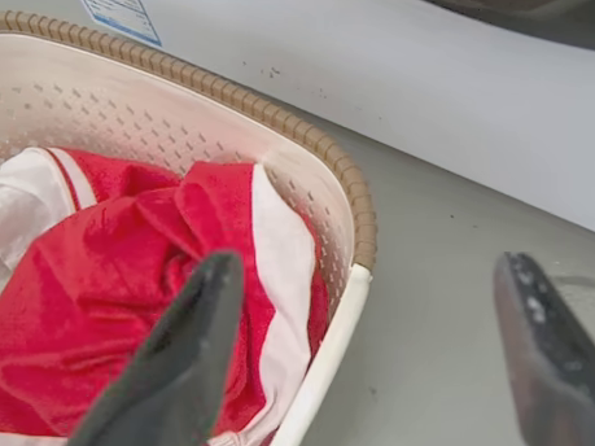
the spot at (333, 95) z distance from camera	441mm
the spot at (388, 416) depth from viewpoint	418mm
range to the spot at (381, 304)	452mm
the spot at (138, 64) distance from lens	365mm
closest between the spot at (534, 73) and the spot at (425, 223)	the spot at (534, 73)
